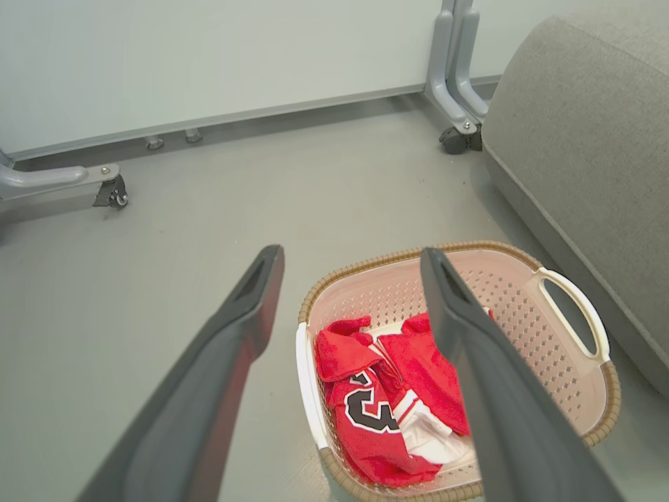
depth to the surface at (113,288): 572 mm
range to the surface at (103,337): 523 mm
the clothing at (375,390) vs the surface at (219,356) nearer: The surface at (219,356)
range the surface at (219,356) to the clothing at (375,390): 303 mm
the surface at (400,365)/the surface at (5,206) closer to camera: The surface at (400,365)
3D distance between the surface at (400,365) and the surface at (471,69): 760 mm
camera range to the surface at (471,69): 816 mm
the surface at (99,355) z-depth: 505 mm
